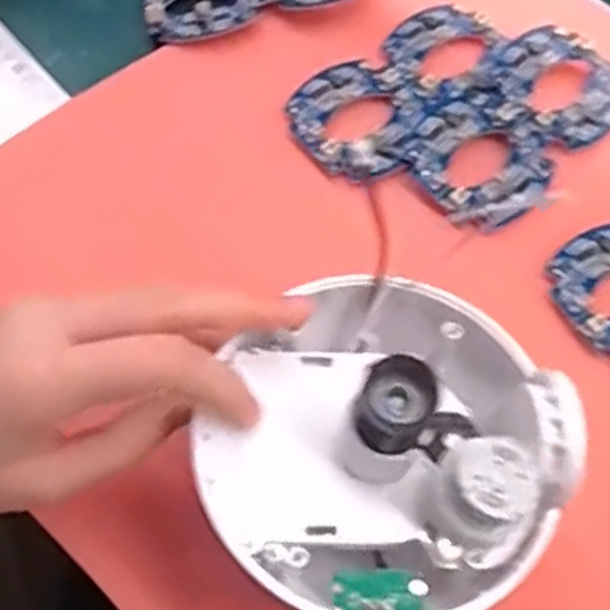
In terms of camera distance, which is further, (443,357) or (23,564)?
(23,564)

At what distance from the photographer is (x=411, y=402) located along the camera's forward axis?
0.847ft

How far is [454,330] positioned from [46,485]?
147 millimetres

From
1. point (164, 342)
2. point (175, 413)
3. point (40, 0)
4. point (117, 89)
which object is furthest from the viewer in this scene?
point (40, 0)

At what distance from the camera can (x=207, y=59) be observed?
0.434 meters

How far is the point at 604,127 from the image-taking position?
0.437 meters

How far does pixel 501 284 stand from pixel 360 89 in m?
0.123

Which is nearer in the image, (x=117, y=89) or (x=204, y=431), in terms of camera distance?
(x=204, y=431)

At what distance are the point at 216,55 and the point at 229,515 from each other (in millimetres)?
252

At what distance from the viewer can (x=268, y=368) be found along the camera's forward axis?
0.989 ft

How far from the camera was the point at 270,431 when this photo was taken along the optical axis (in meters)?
0.291

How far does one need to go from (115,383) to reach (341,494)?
0.082 meters

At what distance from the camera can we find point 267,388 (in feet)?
0.973

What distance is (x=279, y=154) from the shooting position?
0.417 metres

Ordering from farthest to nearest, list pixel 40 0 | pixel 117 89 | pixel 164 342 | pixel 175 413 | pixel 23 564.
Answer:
pixel 23 564
pixel 40 0
pixel 117 89
pixel 175 413
pixel 164 342

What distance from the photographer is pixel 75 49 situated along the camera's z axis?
0.457 meters

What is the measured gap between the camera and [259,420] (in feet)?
0.954

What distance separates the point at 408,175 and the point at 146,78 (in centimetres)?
13.7

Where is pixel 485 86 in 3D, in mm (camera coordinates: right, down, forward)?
(91, -110, 439)

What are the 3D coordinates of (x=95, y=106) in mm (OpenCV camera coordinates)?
(-100, -95, 411)

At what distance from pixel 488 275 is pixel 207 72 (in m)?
0.170

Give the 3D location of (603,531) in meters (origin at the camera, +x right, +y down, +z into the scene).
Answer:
(0.125, 0.095, 0.371)
